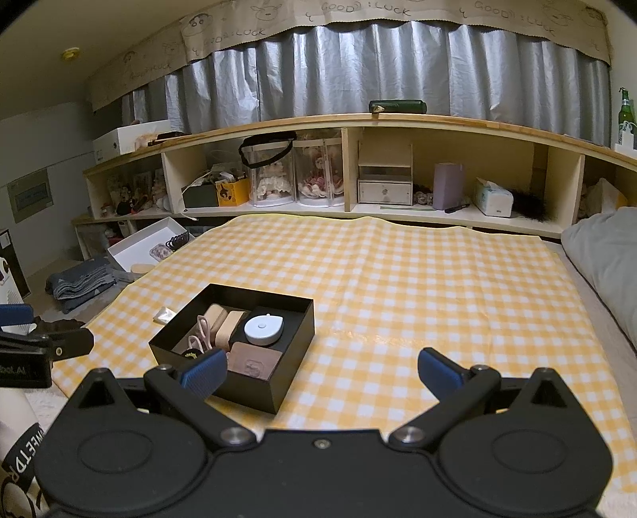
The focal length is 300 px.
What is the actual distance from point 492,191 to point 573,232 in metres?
0.275

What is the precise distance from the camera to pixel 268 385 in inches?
12.64

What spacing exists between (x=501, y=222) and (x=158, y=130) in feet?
4.493

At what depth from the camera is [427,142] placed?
2.904ft

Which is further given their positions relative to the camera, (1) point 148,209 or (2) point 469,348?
(1) point 148,209

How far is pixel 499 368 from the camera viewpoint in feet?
1.227

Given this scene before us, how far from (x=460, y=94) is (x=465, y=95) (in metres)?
0.016

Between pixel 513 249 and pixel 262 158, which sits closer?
pixel 513 249

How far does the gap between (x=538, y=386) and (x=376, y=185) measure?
0.886 metres

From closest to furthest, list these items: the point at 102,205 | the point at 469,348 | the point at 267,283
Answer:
1. the point at 469,348
2. the point at 267,283
3. the point at 102,205

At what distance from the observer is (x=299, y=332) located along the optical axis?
1.351 feet

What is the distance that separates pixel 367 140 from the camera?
86.4 centimetres

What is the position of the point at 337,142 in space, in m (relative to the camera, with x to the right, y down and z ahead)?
(0.038, -0.404, 0.825)

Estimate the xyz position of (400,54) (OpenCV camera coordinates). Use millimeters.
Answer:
(269, -789, 812)

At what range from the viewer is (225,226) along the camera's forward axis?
2.894 feet

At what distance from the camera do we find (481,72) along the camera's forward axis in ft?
2.504

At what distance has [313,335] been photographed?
0.475 metres

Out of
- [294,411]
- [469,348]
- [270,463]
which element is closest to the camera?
[270,463]

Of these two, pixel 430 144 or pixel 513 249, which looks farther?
pixel 430 144

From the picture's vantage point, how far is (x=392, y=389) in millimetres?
379

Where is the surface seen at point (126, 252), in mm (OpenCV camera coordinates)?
(-684, -84, 858)

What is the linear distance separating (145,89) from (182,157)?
668mm

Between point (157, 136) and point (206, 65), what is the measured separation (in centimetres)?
41.7
